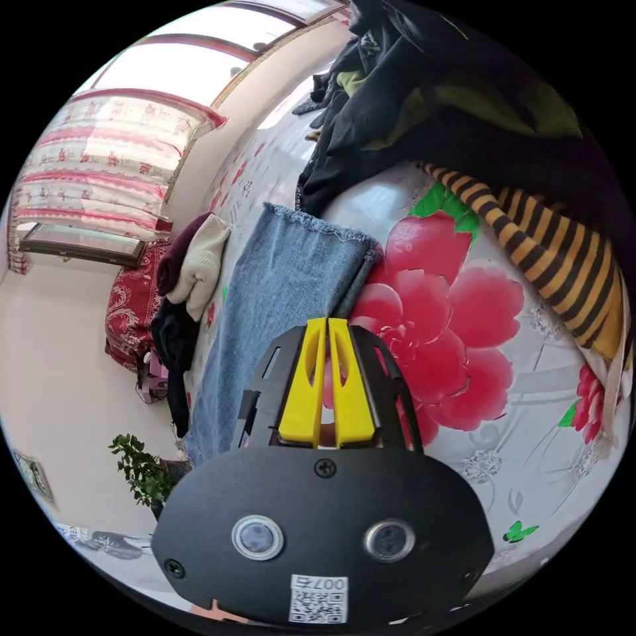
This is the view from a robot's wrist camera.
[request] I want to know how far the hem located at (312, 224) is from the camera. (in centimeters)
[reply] roughly 22.2 cm
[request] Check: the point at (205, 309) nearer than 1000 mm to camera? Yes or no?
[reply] yes
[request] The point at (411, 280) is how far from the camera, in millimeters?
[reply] roughly 149 mm
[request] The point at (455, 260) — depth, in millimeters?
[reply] roughly 122 mm
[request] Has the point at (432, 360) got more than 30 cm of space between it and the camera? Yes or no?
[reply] no
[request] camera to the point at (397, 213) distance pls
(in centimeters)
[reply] roughly 16.0 cm
